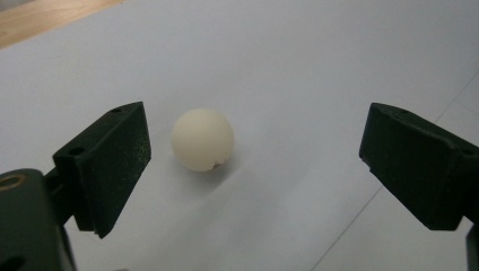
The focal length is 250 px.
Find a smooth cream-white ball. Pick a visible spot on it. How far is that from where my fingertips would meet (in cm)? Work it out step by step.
Where the fingertips would meet: at (249, 124), depth ≈ 10.8 cm
Smooth cream-white ball: at (201, 133), depth ≈ 14.2 cm
Forward = object depth - fingertip depth = 14.2 - 10.8 = 3.4 cm
Right of the fingertips ≈ -2.6 cm
Down from the fingertips ≈ 0.4 cm
Distance = √(forward² + right² + down²) = √(3.4² + (-2.6)² + 0.4²) = 4.3 cm
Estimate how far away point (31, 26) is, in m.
0.270
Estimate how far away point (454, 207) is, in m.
0.065
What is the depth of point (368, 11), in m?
0.272
